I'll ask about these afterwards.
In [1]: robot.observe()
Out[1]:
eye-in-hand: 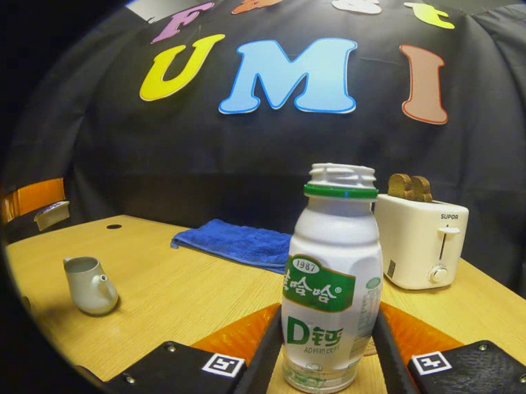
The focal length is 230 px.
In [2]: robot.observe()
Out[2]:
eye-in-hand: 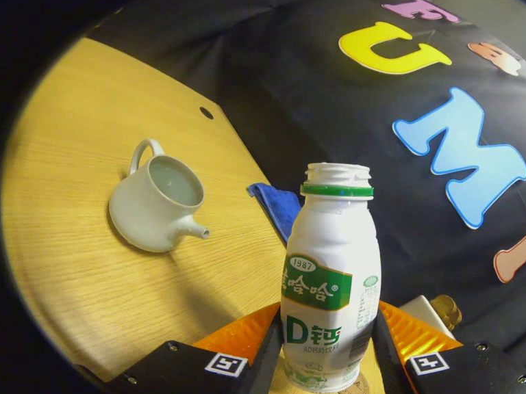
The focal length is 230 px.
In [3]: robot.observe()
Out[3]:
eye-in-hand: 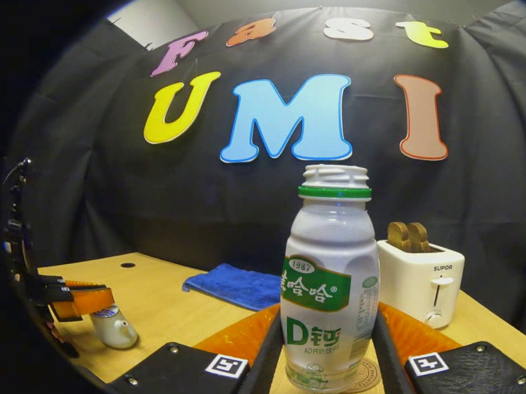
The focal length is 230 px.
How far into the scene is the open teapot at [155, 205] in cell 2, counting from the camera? 124 mm
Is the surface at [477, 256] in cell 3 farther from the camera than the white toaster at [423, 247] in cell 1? yes
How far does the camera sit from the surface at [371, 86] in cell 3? 433 mm
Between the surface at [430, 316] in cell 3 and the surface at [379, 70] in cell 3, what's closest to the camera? the surface at [430, 316] in cell 3
